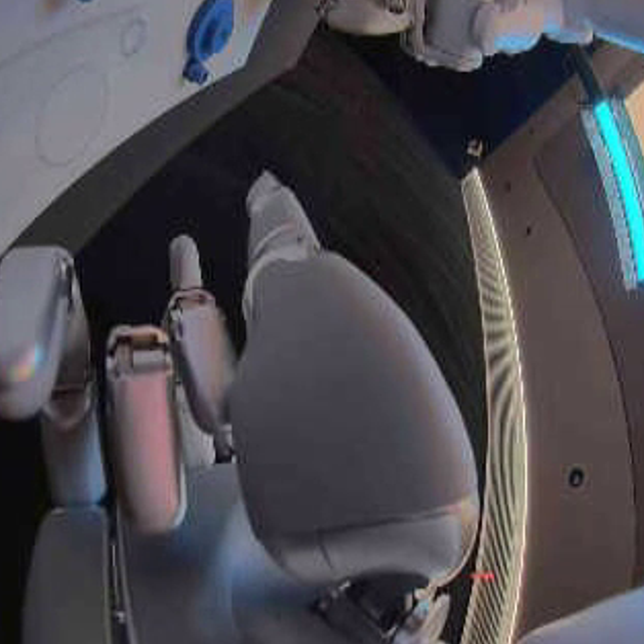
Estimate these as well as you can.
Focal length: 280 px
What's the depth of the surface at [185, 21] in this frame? 0.5 feet
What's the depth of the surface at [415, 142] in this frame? 7.0 feet
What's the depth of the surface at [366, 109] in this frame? 5.8 feet
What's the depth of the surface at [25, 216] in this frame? 0.4 feet
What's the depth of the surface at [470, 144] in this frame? 7.8 feet
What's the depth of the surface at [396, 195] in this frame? 5.1 feet
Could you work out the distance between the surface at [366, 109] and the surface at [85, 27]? 6.8 feet
